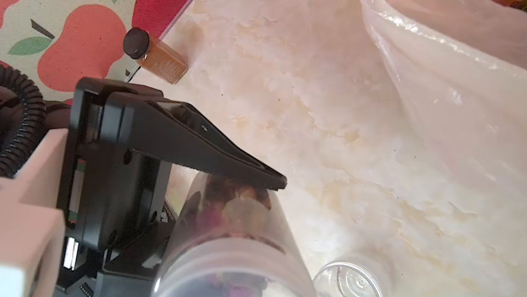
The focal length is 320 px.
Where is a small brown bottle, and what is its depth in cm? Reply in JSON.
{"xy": [144, 46], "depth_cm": 48.2}
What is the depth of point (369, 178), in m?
0.395
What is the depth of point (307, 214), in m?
0.423
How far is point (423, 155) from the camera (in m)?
0.372
